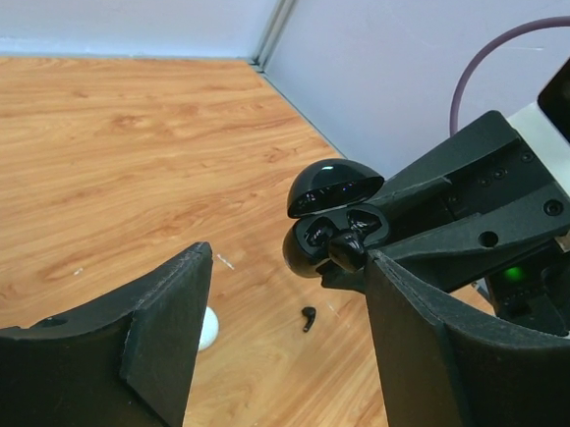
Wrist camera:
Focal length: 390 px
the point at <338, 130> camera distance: 33.7 inches
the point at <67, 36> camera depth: 23.1 inches
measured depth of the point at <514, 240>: 6.8 inches
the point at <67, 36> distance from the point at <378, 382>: 26.1 inches
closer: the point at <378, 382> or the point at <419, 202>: the point at <419, 202>
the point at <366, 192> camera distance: 6.8 inches
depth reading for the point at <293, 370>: 15.9 inches
